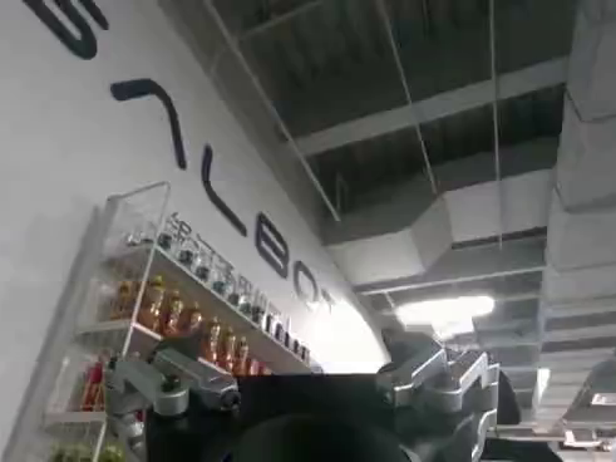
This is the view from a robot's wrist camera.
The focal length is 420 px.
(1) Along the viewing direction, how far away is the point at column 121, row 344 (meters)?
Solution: ~1.233 m
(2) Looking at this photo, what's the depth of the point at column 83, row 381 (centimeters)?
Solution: ~122.7 cm
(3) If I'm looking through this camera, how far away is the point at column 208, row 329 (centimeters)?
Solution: ~177.6 cm
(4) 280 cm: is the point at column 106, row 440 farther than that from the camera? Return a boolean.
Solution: False
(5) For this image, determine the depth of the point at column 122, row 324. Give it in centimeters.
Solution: ~122.5 cm
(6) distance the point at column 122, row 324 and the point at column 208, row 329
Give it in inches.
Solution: ~23.0 in
